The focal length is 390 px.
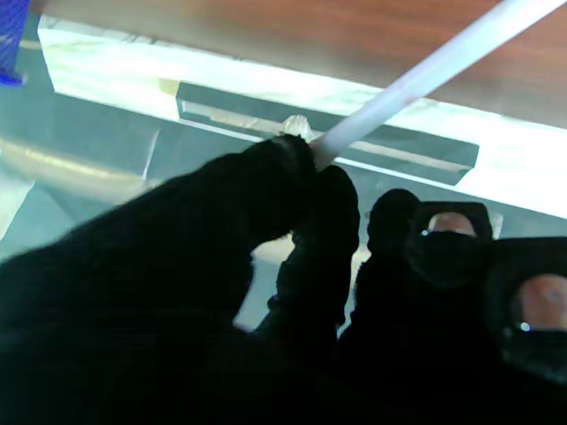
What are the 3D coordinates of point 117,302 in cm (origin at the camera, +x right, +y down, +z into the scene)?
(-2.6, 1.4, 6.5)

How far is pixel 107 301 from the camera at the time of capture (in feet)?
0.214

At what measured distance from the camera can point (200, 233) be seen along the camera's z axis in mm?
76

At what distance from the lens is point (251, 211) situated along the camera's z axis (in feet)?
0.281

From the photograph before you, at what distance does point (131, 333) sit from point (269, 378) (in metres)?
0.022

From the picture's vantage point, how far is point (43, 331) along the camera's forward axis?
60mm

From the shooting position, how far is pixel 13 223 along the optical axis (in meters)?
0.619

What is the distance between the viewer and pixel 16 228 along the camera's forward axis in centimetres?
61.6

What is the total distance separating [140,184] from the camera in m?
0.560

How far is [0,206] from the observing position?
631 mm

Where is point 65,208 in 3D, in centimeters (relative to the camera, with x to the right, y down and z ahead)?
(-29.9, -0.6, 59.3)

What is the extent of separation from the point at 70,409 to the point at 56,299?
0.017 m

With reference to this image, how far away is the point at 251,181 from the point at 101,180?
21.58 inches

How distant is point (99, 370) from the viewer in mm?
58

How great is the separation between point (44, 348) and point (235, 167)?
48mm

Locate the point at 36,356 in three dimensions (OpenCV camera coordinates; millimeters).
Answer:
(-33, 19, 57)
